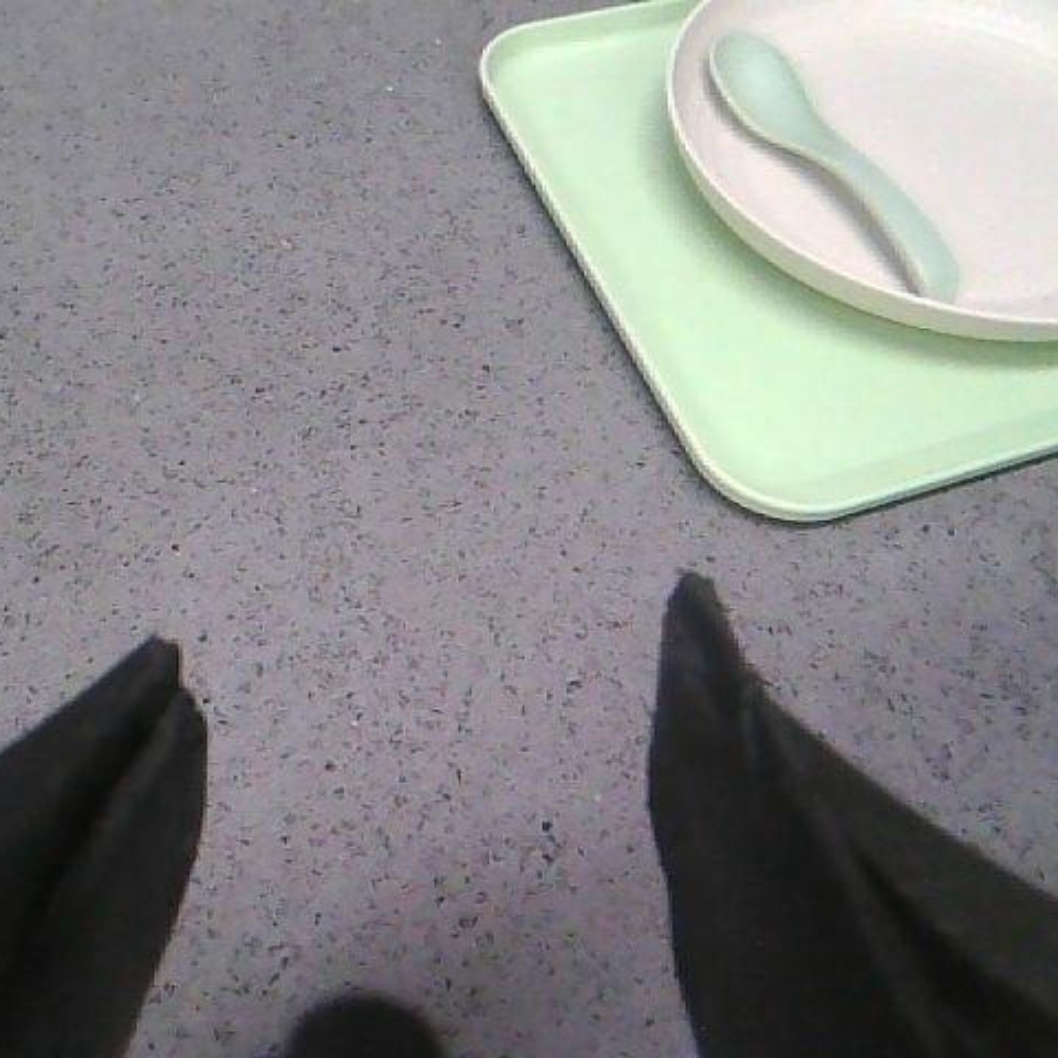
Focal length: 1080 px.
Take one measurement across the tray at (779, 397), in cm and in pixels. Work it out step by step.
Physical size ≈ 24.6 cm
Edges: (483, 86), (1012, 464)
Apparent size = √((1012 - 483)² + (464 - 86)²) = 650 px
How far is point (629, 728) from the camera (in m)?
0.30
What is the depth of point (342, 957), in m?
0.26
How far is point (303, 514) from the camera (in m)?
0.34
